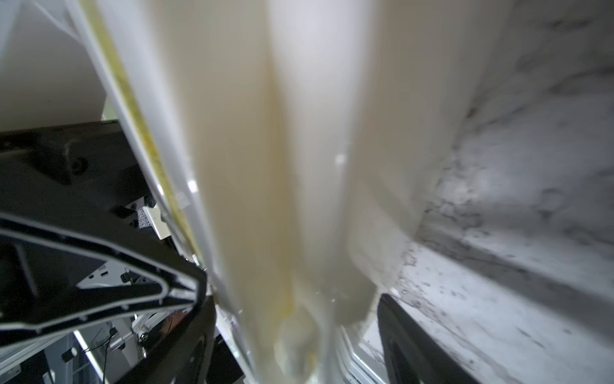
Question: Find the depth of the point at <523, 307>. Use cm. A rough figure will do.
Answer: 9 centimeters.

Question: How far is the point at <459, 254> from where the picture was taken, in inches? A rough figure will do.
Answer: 4 inches.

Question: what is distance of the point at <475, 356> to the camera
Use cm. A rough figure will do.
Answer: 11 centimeters.

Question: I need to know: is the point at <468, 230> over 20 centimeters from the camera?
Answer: No.

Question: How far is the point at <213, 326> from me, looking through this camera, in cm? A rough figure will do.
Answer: 9 centimeters.

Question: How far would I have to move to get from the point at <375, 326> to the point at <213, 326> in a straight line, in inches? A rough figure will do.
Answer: 5 inches.

